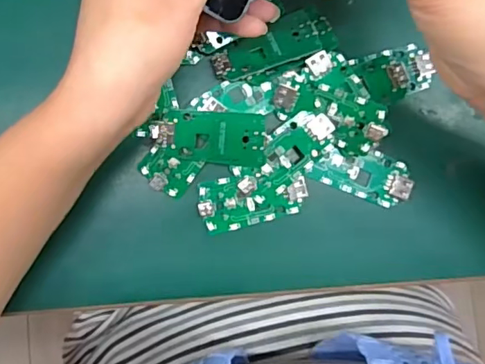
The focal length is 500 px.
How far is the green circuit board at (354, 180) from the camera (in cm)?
30.1
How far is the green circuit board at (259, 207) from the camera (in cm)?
30.0
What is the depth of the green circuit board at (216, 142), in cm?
29.7
